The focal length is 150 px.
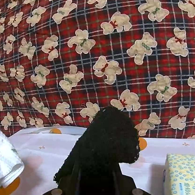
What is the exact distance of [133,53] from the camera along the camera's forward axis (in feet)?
1.108

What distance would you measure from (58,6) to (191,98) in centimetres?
45.5

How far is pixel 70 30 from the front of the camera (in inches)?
14.42

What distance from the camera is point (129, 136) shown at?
4.48 inches

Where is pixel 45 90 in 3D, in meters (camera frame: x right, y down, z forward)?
(-0.160, -0.028, 0.430)

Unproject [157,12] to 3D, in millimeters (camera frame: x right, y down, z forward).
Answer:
(146, -221, 297)

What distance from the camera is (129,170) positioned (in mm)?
252

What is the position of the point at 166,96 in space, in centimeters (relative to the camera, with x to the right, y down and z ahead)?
(17.5, -0.8, 34.0)

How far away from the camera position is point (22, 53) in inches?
16.74

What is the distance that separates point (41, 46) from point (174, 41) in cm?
36.3

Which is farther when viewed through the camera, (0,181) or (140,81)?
(140,81)

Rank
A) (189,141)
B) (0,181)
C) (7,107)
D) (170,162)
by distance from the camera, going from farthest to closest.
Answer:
(7,107)
(189,141)
(170,162)
(0,181)

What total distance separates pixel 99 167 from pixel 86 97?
31.1 cm

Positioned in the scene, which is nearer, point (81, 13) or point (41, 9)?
point (81, 13)

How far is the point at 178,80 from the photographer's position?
323mm

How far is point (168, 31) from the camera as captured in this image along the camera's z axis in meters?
0.302

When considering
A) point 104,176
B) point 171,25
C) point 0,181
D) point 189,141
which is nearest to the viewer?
point 104,176

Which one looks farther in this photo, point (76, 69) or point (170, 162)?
point (76, 69)

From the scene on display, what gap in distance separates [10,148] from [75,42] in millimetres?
312

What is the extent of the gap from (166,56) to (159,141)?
0.226 metres

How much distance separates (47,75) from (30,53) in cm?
10.5

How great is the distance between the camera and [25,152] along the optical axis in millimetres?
348

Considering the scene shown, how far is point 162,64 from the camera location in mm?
326
